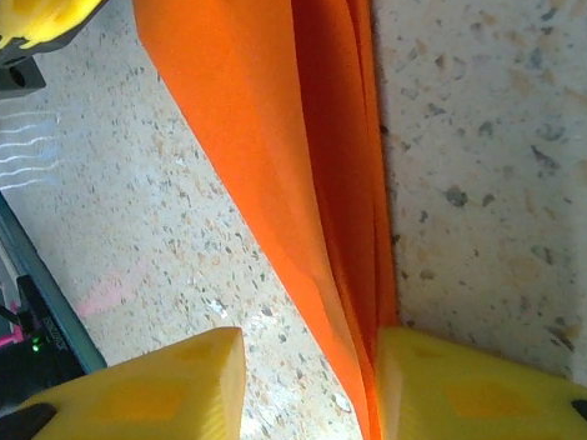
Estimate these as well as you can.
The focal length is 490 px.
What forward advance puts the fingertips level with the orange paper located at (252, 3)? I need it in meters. 0.034 meters.
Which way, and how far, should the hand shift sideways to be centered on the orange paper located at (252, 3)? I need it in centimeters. Left: 1.2 centimeters.
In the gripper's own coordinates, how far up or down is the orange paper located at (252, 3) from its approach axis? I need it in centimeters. Up: 5.9 centimeters.
